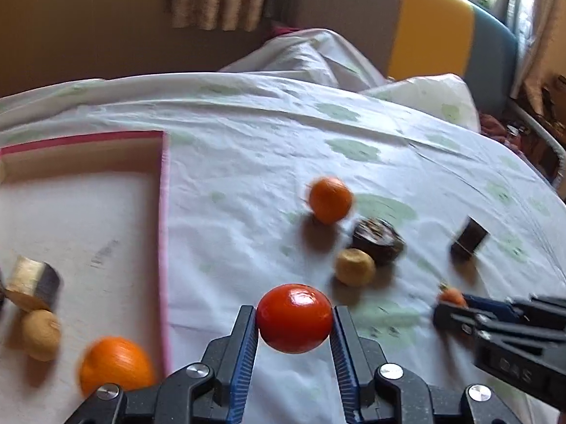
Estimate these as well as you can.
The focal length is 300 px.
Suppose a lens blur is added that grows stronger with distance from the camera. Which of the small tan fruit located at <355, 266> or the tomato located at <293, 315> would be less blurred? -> the tomato
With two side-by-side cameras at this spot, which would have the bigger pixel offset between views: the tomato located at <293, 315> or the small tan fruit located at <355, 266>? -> the tomato
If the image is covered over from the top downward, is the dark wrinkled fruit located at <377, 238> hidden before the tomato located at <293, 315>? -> yes
